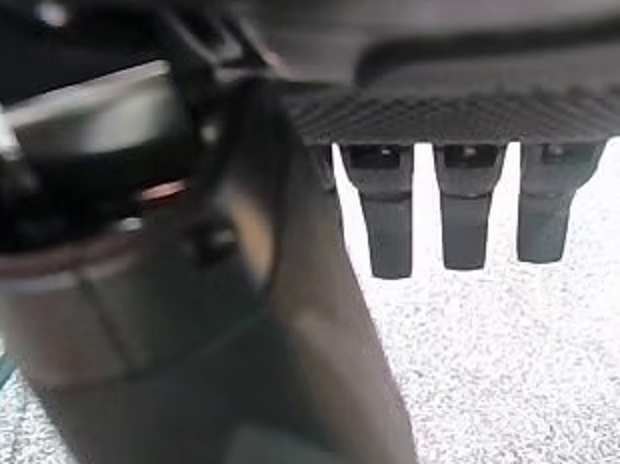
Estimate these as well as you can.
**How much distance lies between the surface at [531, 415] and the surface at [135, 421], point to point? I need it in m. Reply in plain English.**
The distance separating the surface at [531, 415] and the surface at [135, 421] is roughly 0.57 metres.

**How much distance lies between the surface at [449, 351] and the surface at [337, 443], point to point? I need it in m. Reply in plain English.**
The distance separating the surface at [449, 351] and the surface at [337, 443] is roughly 0.54 metres.

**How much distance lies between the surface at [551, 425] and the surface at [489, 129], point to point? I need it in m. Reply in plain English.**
The distance separating the surface at [551, 425] and the surface at [489, 129] is roughly 0.56 metres.

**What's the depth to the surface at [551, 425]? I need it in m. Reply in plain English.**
Judging by eye, the surface at [551, 425] is 0.55 metres from the camera.

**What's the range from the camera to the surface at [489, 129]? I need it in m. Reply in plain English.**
Along the camera's viewing axis, the surface at [489, 129] is 0.08 metres out.

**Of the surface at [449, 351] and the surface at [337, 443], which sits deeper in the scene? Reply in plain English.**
Of the surface at [449, 351] and the surface at [337, 443], the more distant from the viewpoint is the surface at [449, 351].

